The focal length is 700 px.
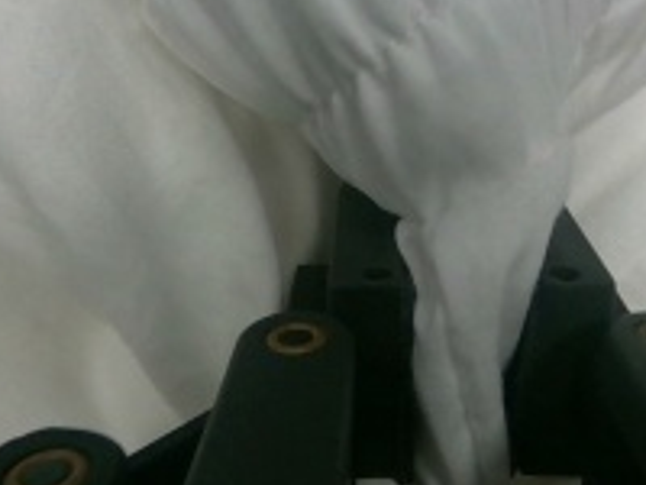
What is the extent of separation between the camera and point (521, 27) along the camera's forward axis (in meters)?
0.085

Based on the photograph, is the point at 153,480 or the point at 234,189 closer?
the point at 153,480

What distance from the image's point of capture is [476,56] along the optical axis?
0.083 meters

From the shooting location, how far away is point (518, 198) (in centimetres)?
8.6

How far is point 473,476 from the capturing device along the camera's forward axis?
82mm

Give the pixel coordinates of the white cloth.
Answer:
[466, 289]

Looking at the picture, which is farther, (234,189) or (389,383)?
(234,189)

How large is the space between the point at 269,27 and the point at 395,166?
0.023 m

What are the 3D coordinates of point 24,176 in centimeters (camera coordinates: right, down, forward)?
(-4.4, -1.0, 10.8)

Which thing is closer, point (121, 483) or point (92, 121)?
point (121, 483)

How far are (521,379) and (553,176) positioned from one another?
0.027m

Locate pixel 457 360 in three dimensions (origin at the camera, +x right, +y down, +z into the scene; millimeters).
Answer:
(16, 14, 82)

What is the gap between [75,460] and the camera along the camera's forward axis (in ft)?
0.212

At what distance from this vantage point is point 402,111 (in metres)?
0.085

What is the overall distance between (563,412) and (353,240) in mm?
32

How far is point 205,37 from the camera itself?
0.301 ft

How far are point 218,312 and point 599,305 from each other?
55 mm

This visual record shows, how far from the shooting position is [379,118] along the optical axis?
3.37 inches
